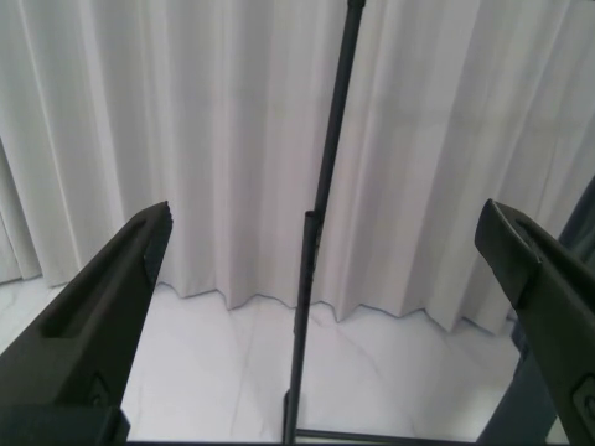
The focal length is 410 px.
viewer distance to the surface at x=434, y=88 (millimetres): 1140
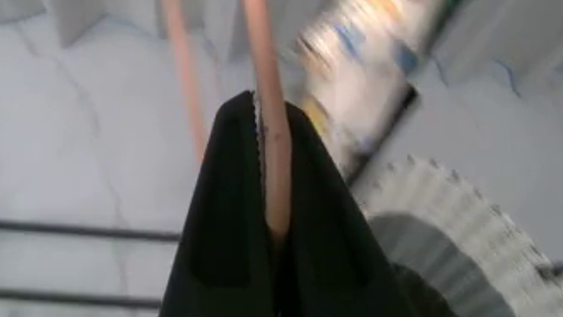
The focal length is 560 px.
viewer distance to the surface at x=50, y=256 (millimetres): 1093
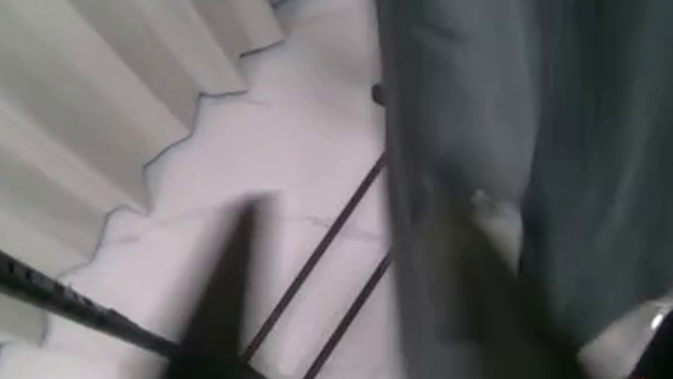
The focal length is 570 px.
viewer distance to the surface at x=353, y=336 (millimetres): 1104
